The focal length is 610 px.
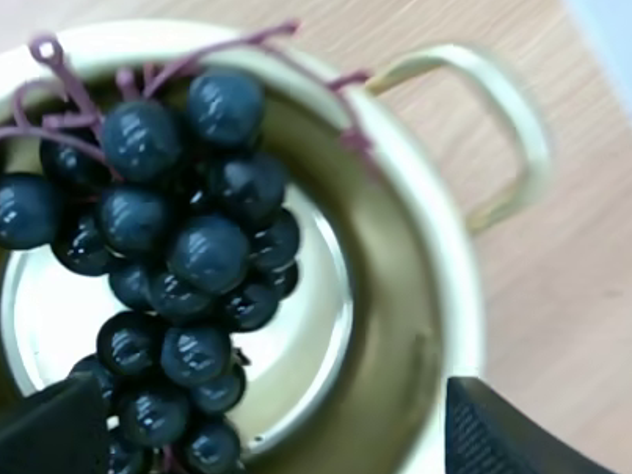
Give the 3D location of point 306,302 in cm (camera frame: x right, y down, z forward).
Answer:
(-0.3, 2.5, 23.3)

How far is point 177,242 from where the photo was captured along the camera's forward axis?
0.501 feet

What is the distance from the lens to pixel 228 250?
0.153 m

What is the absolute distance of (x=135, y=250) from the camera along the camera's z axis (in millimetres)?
153

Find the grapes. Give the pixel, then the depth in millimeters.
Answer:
(176, 308), 162 millimeters

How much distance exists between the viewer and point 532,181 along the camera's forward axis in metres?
0.162

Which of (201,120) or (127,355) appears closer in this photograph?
(201,120)

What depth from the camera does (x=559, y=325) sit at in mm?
264

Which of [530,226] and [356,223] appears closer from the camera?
[356,223]

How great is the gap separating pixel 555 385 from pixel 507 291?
49 millimetres

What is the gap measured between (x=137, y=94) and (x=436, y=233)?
0.087 m

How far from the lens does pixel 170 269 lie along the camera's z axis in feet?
0.514

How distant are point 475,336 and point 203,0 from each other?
0.155 m

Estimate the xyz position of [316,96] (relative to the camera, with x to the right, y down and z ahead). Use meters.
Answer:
(0.000, -0.036, 0.157)

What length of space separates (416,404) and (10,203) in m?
0.125

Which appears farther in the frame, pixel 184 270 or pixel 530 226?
pixel 530 226

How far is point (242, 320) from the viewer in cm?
17.1

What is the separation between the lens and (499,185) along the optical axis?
255 mm
